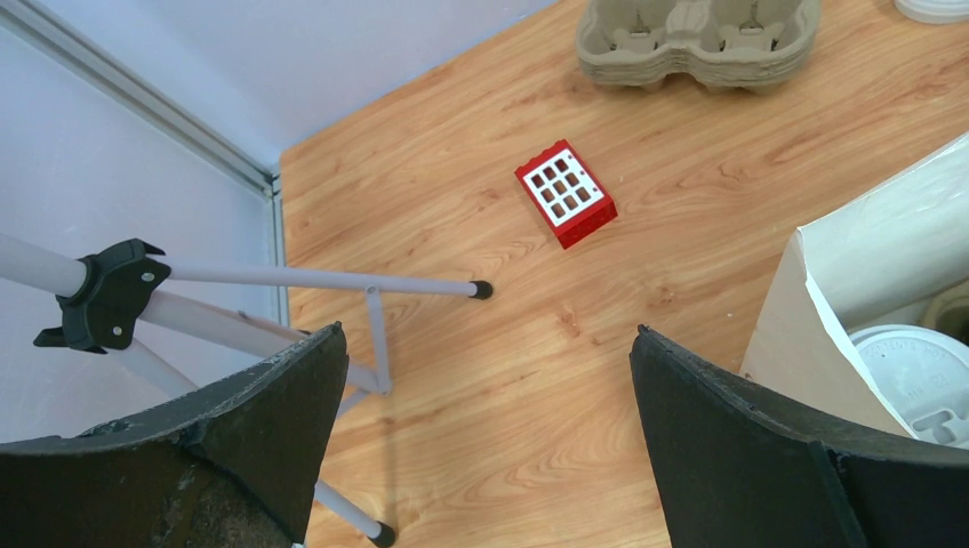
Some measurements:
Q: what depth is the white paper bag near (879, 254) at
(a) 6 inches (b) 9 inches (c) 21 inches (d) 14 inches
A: (b) 9 inches
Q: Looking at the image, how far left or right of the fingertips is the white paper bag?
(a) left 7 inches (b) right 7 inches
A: (b) right 7 inches
